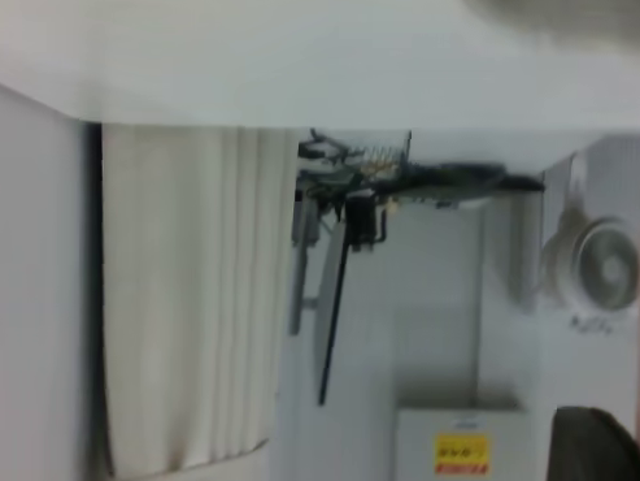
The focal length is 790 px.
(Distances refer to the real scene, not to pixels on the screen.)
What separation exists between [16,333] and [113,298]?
0.112 meters

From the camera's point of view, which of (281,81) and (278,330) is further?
(278,330)

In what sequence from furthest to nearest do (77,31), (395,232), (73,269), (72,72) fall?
(395,232)
(73,269)
(72,72)
(77,31)

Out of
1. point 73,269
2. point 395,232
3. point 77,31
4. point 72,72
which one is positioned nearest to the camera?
point 77,31

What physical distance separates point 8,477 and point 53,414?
83 millimetres

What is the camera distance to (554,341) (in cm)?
313.1

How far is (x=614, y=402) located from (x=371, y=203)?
5.114 feet

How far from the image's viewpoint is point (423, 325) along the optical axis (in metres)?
3.135

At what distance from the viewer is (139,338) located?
0.722 m

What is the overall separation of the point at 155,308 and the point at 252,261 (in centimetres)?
10.3

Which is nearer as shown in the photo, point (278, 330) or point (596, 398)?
point (278, 330)

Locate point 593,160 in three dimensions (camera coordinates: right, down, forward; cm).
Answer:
(96.0, -28.0, 278.8)

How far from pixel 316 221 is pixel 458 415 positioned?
4.270 ft

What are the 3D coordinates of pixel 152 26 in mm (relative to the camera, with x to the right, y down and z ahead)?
(-88, -113, 420)

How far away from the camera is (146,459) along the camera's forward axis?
2.424 ft

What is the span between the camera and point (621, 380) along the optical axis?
312.0 cm

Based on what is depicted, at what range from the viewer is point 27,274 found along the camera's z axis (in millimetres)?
635

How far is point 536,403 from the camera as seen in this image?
10.284 ft

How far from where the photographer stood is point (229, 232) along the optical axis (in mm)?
731

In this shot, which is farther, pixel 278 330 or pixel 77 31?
pixel 278 330

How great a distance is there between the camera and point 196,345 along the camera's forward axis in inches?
28.59

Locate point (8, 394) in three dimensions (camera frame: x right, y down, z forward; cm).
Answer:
(-24.3, 12.1, 62.1)

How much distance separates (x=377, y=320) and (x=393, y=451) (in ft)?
1.738
